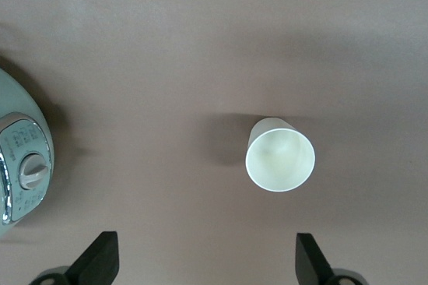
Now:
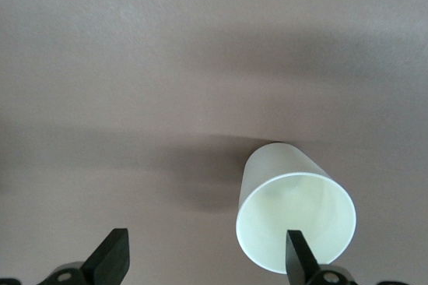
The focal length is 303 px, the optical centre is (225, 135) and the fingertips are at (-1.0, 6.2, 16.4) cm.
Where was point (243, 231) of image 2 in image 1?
[249, 168]
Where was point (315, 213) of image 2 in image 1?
[294, 162]
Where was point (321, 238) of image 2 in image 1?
[296, 174]
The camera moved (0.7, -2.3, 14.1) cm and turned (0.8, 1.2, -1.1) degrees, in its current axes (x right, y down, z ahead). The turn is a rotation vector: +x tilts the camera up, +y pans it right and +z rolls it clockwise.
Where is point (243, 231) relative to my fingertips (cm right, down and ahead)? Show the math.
Match in image 1: (249, 168)
Lens distortion: small
Corrected for the turn = (249, 168) rotated by (-0.8, -1.2, 1.1) degrees = (242, 173)
Disparity in y = 173 − 231 = -58 px
Pixels from centre = 173 − 135 = 38 px
Depth = (focal length × move down − pixels from centre × move ahead) ÷ disparity = (303 × (-2.3) − 38 × 14.1) ÷ (-58) = (-696.9 − 535.8) ÷ (-58) = -1232.7 ÷ (-58) = 21.3 cm
Right of the camera = (x − centre x) × depth ÷ focal length = (243 − 225) × 21.3 ÷ 303 = 1.3 cm
Down from the camera = (y − centre y) × depth ÷ focal length = (231 − 135) × 21.3 ÷ 303 = 6.7 cm
Offset = (right, down, depth) − fingertips = (1.3, 6.7, 21.3) − (-1.0, 6.2, 16.4) = (2.3, 0.5, 4.9) cm
Would closing now pinch that exact spot? no
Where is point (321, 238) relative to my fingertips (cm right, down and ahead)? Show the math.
Match in image 1: (296, 174)
Lens distortion: small
Corrected for the turn = (296, 174) rotated by (-0.8, -1.2, 1.1) degrees = (289, 179)
Disparity in y = 179 − 238 = -59 px
Pixels from centre = 179 − 135 = 44 px
Depth = (focal length × move down − pixels from centre × move ahead) ÷ disparity = (303 × (-2.3) − 44 × 14.1) ÷ (-59) = (-696.9 − 620.4) ÷ (-59) = -1317.3 ÷ (-59) = 22.3 cm
Right of the camera = (x − centre x) × depth ÷ focal length = (321 − 225) × 22.3 ÷ 303 = 7.1 cm
Down from the camera = (y − centre y) × depth ÷ focal length = (238 − 135) × 22.3 ÷ 303 = 7.6 cm
Offset = (right, down, depth) − fingertips = (7.1, 7.6, 22.3) − (-1.0, 6.2, 16.4) = (8.1, 1.4, 5.9) cm
Would closing now pinch that exact spot? no
